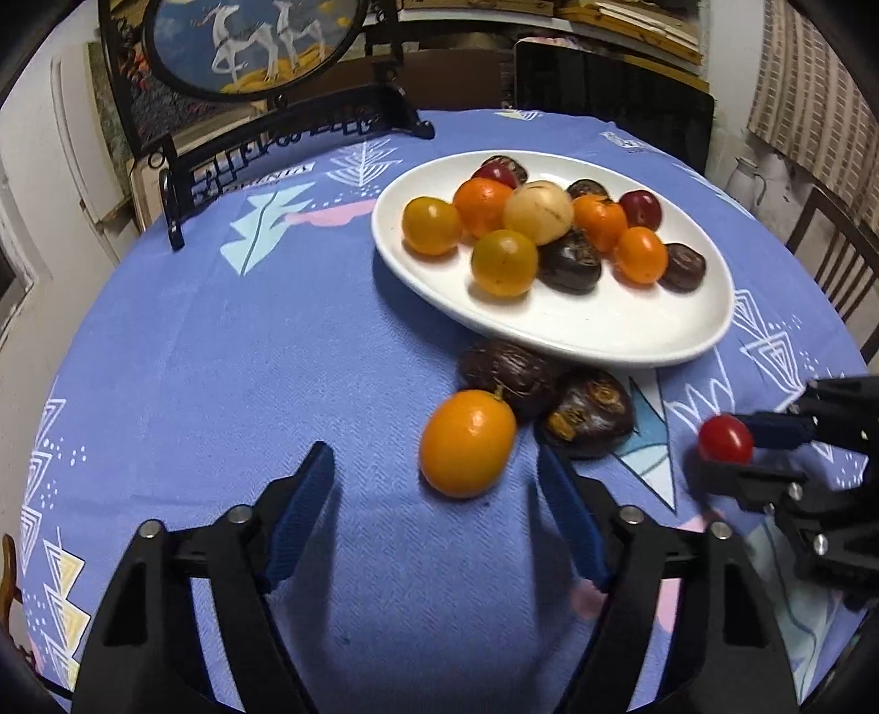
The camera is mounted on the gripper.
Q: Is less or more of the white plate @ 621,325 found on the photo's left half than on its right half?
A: less
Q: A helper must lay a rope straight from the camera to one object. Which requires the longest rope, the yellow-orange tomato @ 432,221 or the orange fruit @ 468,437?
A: the yellow-orange tomato
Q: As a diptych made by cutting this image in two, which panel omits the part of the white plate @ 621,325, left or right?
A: left
